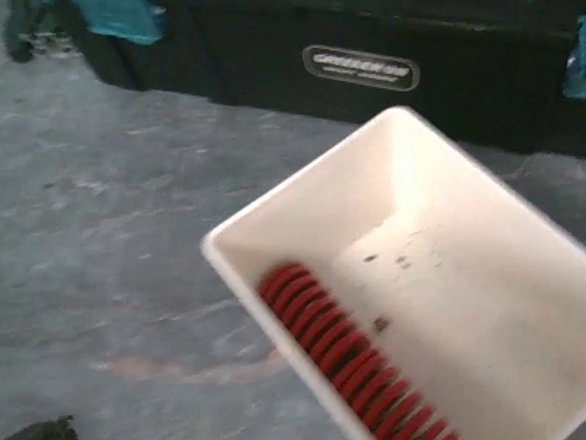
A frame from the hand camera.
Input: Roughly how far is the surface at x=404, y=193 from the white bin @ x=536, y=268 in the actual scene? Round it.
Output: 8 cm.
Input: Tell me: the surface at x=15, y=316 or the white bin @ x=536, y=268, which is nearer the camera?
Output: The white bin @ x=536, y=268.
Input: How far is the large spring @ x=355, y=372 from me, looking through this camera? Round it.
Output: 23 cm.
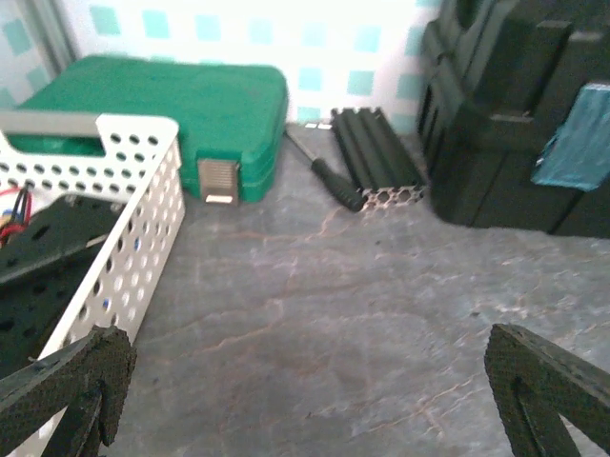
Input: Roughly how far is the black aluminium profile @ x=376, y=157 from the surface at x=457, y=64 in the actual scene? Round it.
Output: 11 cm.
Input: Tell me: the surface at x=476, y=271 or the black aluminium profile @ x=376, y=157, which is nearer the camera?
Output: The surface at x=476, y=271.
Input: How far is the surface at x=204, y=401 from me, looking through this camera? Round it.
Output: 22 cm.
